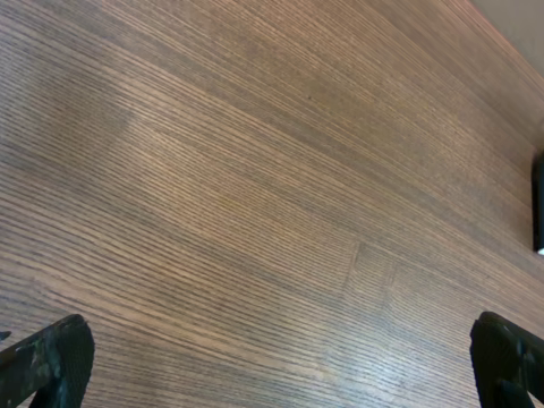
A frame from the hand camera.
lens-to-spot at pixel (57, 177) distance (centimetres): 17.8
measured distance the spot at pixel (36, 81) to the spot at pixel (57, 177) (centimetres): 4.8
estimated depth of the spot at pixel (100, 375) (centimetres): 17.3
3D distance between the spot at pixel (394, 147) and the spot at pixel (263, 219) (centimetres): 12.6
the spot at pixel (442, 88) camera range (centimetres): 31.5
